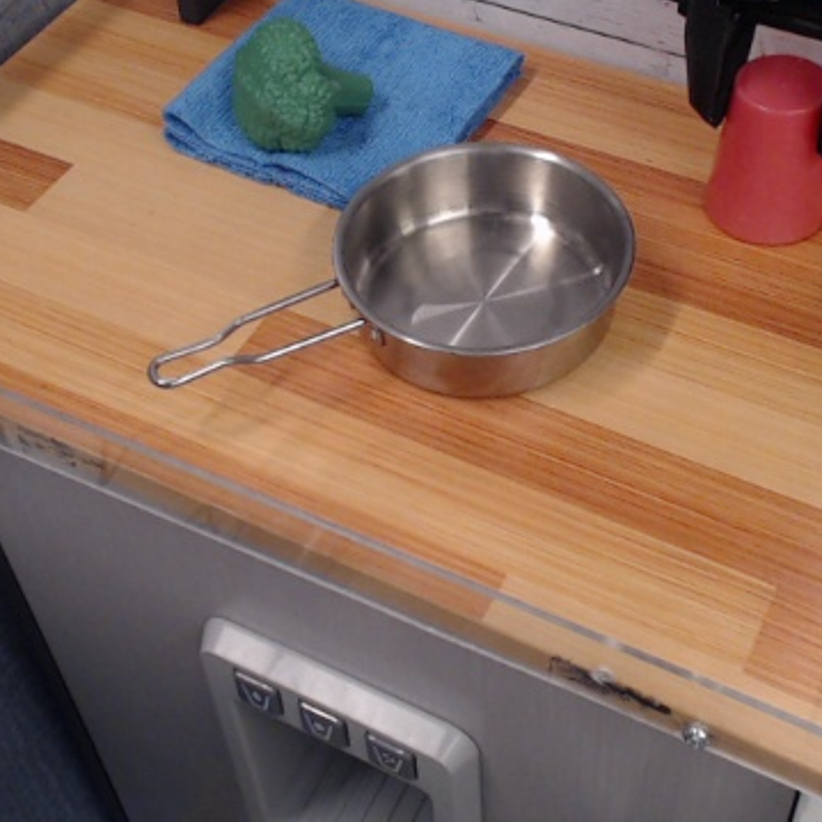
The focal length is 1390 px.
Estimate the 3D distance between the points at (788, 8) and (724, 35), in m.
0.02
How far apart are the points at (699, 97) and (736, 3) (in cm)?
3.7
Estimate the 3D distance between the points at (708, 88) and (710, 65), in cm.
0.9
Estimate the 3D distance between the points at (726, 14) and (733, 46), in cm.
2.1
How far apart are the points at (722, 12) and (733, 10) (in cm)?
0.4
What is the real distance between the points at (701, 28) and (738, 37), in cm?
2.0
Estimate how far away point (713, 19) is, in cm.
44.2
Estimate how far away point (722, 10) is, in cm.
43.9
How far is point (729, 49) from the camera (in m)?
0.45
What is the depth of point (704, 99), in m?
0.47
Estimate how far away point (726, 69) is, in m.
0.46
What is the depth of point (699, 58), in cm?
45.5
